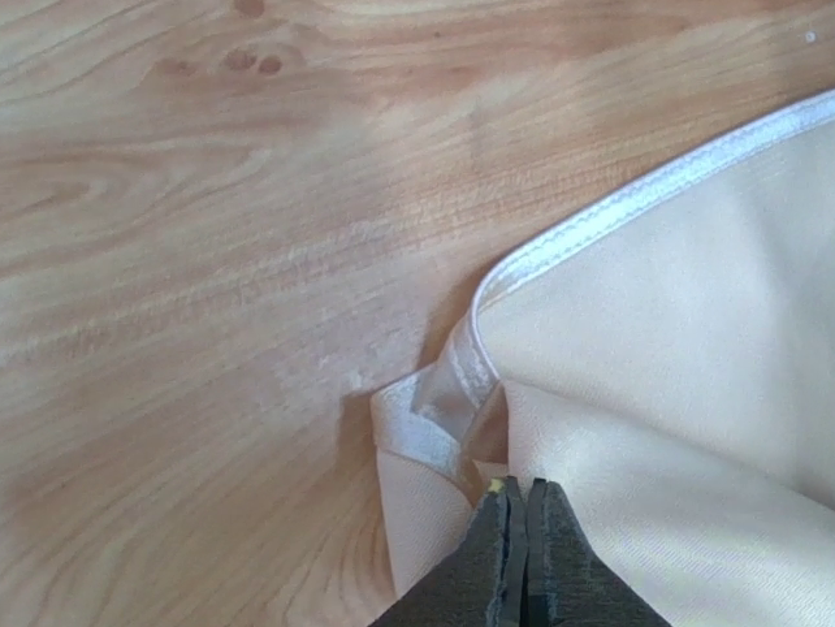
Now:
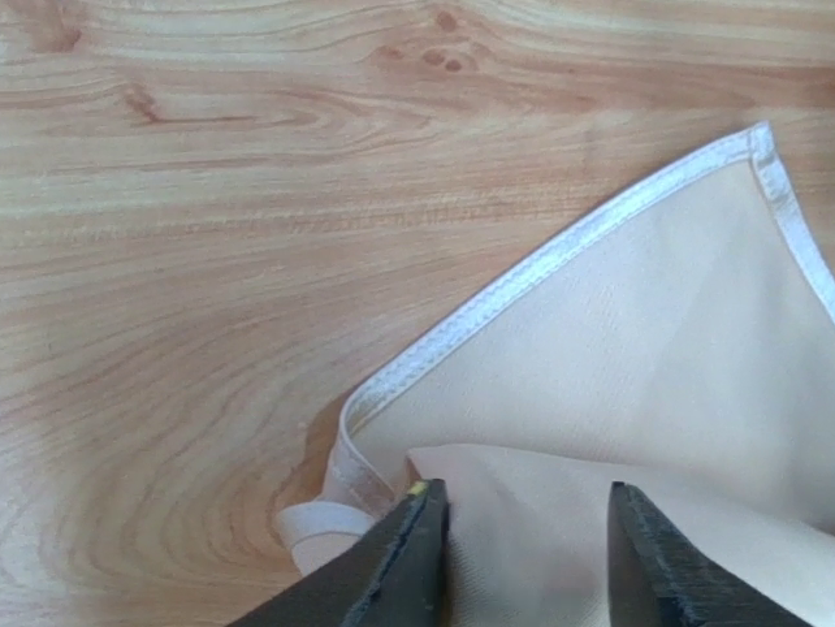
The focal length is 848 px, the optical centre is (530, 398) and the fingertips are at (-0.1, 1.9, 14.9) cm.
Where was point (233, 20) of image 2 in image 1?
out of view
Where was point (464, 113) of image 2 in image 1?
[298, 130]
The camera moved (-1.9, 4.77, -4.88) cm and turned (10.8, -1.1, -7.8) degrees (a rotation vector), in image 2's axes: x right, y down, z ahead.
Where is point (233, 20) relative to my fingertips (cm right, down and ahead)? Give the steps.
Match in image 1: out of view, so can't triangulate
Estimated depth ≈ 19.1 cm
Right of the camera = (x − centre x) × depth ÷ focal length = (233 − 530) × 19.1 ÷ 848 = -6.7 cm
Down from the camera = (y − centre y) × depth ÷ focal length = (20 − 398) × 19.1 ÷ 848 = -8.5 cm
Offset = (right, down, depth) − fingertips = (-6.7, -8.5, 19.1) − (-0.1, 1.9, 14.9) = (-6.6, -10.4, 4.2) cm
Between the fingers? no
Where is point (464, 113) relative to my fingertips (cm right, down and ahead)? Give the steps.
Match in image 1: (298, 130)
Lens distortion: small
With the camera's turn undone = (298, 130) rotated by (-10.8, 1.1, 7.8) degrees = (351, 272)
Shift in y = 272 − 113 = 159 px
Pixels from centre = 272 − 398 = -126 px
Depth = (focal length × move down − pixels from centre × move ahead) ÷ shift = (848 × 4.77 − (-126) × (-4.88)) ÷ 159 = (4044.96 − 614.88) ÷ 159 = 3430.08 ÷ 159 = 21.6 cm
Right of the camera = (x − centre x) × depth ÷ focal length = (464 − 530) × 21.6 ÷ 848 = -1.7 cm
Down from the camera = (y − centre y) × depth ÷ focal length = (113 − 398) × 21.6 ÷ 848 = -7.3 cm
Offset = (right, down, depth) − fingertips = (-1.7, -7.3, 21.6) − (-0.1, 1.9, 14.9) = (-1.6, -9.2, 6.7) cm
Between the fingers? no
